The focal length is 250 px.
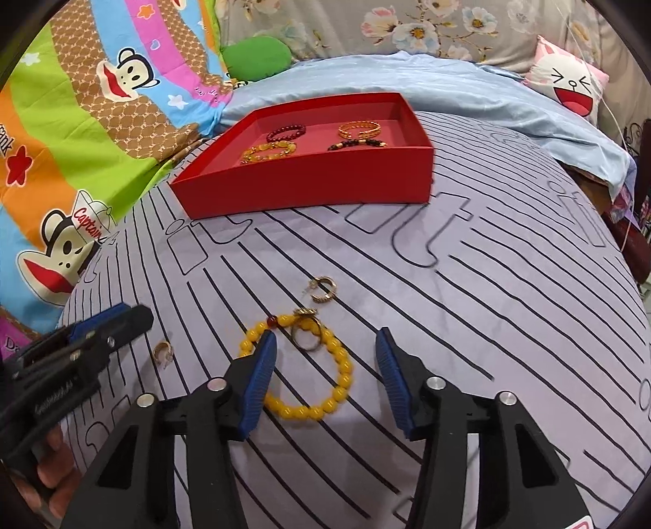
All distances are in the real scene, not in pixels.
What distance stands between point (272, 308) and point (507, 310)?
0.148m

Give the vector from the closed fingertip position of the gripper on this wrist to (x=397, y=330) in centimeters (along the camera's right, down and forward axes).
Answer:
(3.8, -0.5, 0.4)

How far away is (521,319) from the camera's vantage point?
118 millimetres

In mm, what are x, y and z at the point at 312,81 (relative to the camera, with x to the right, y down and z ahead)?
(-39, -511, 527)

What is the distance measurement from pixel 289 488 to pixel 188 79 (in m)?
0.881

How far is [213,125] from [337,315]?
585 mm

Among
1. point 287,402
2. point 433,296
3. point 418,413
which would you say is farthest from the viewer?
point 433,296

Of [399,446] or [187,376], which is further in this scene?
[187,376]

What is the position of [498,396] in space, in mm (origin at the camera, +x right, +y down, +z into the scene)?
(58, 41, 63)

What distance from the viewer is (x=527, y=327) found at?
113 mm

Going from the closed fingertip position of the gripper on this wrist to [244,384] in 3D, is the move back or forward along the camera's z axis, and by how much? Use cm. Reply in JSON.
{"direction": "back", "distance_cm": 5.0}

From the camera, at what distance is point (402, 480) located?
0.083m

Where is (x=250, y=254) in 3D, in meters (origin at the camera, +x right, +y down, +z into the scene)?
(-0.059, -0.015, 0.191)

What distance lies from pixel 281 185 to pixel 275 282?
0.083 meters

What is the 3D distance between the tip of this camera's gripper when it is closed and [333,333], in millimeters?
11

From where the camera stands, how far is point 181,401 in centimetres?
6.9

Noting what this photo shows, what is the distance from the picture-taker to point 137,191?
0.365m

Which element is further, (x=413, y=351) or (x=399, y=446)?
(x=413, y=351)

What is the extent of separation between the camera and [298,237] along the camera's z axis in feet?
0.632

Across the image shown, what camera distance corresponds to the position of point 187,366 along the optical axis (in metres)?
0.139

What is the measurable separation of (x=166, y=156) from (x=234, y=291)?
42.9 cm

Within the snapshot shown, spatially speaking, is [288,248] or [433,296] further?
[288,248]

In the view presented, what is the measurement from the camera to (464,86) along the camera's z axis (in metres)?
0.414

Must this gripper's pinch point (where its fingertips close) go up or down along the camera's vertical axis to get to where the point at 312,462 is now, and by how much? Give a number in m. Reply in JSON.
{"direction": "down", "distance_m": 0.054}

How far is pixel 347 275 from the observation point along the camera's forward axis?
0.535 feet

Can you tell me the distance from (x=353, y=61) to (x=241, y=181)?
1.045 metres

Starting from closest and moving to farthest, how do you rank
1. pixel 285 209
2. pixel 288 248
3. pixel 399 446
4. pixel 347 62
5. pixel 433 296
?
1. pixel 399 446
2. pixel 433 296
3. pixel 288 248
4. pixel 285 209
5. pixel 347 62
